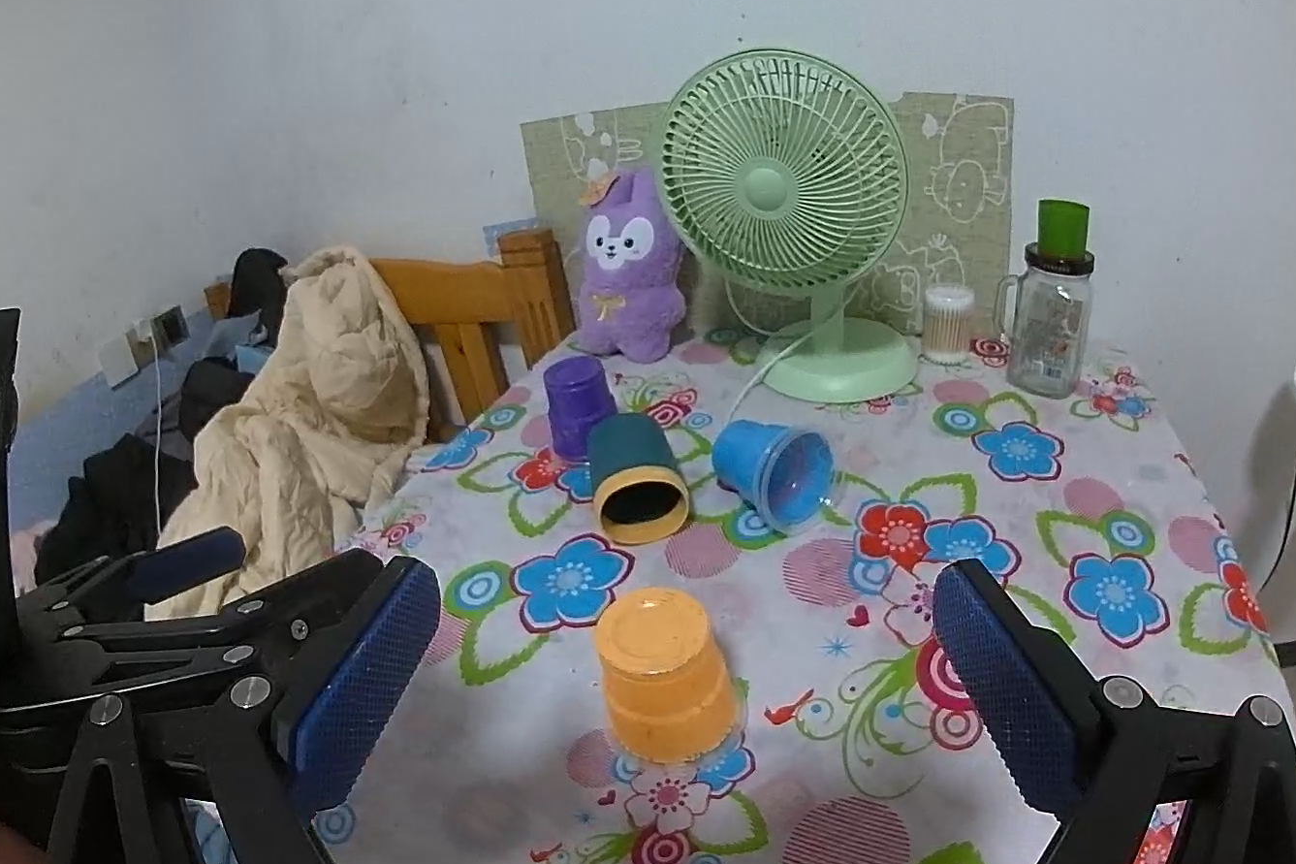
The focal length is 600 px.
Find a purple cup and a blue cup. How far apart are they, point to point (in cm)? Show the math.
Purple cup: pixel (579, 392), depth ≈ 49.5 cm
Blue cup: pixel (767, 463), depth ≈ 38.7 cm
Gap across the image ≈ 14.9 cm
Depth gap = 49.5 - 38.7 = 10.8 cm
Straight-line distance = √(gap across the image² + depth gap²) = √(14.9² + 10.8²) = 18.4 cm
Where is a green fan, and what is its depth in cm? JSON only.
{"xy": [783, 160], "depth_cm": 43.5}
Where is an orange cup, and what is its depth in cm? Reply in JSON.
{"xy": [670, 698], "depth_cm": 24.0}
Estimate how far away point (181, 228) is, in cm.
103.0
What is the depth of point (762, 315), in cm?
73.7
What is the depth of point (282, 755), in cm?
5.4
